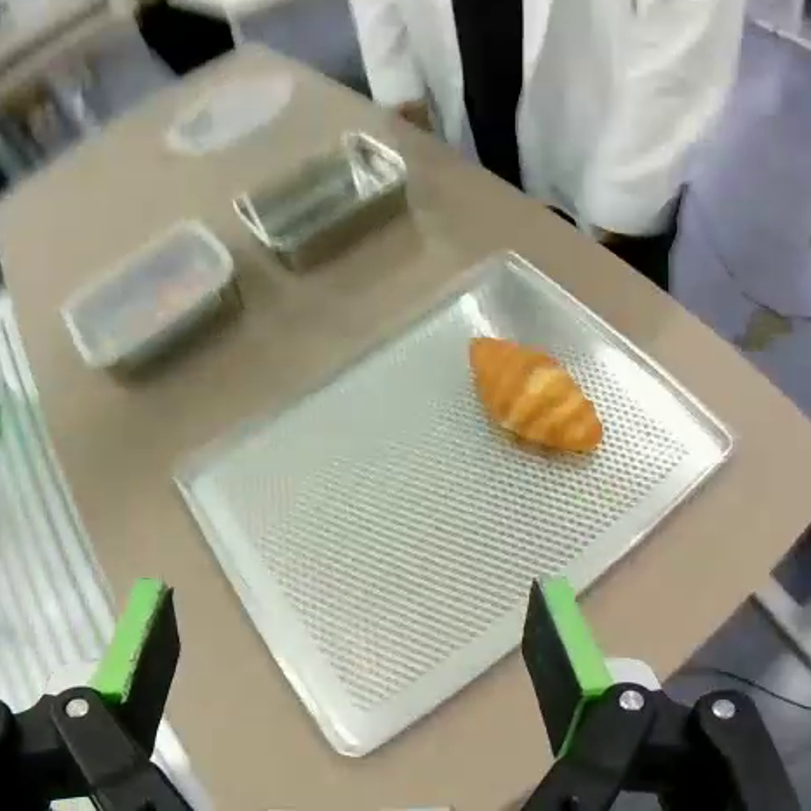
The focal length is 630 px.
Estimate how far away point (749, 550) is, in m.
0.431
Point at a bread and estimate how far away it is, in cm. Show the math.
Position in the image: (538, 394)
Edge pixels: (500, 428), (561, 366)
Span in pixels = √((561 − 500)² + (428 − 366)²) = 87 px
Actual span ≈ 7.3 cm
Distance from the camera = focal length × actual span ÷ span in pixels = 630 × 7.3 ÷ 87 = 52.9 cm
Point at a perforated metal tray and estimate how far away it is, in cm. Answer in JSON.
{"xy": [369, 550], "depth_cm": 50.6}
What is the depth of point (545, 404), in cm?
49.2
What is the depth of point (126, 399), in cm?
65.3
